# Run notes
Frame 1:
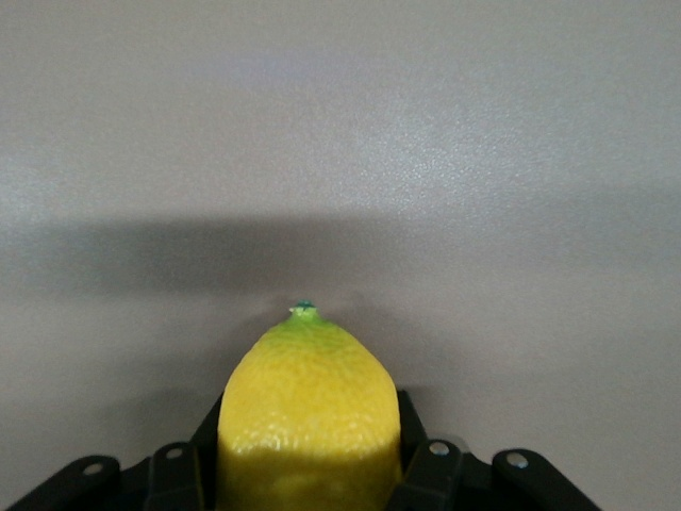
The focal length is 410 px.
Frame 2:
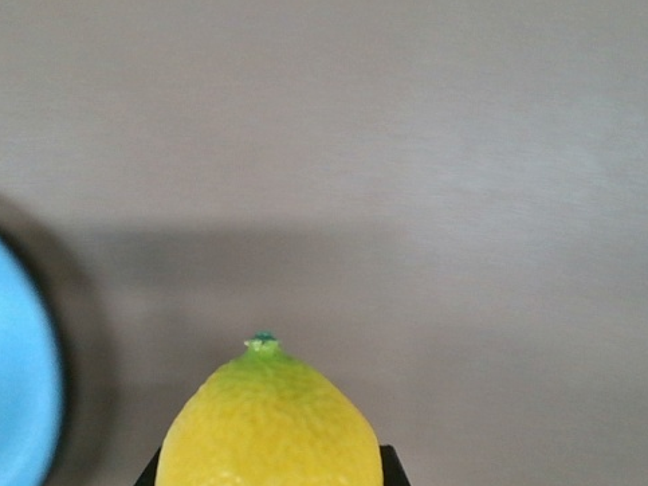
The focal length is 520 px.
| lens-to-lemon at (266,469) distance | 107 mm |
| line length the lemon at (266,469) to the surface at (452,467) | 171 mm |
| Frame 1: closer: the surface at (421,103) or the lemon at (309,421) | The lemon at (309,421) |
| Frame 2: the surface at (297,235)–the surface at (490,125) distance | 100 mm |
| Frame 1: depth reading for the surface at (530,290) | 156 mm |
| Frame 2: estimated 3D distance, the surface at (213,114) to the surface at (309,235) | 71 mm |
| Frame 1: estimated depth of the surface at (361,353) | 131 mm |
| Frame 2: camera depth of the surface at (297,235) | 244 mm |
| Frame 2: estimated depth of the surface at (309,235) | 244 mm |
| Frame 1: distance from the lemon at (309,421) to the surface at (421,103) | 112 mm |
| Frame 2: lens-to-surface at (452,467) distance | 248 mm |
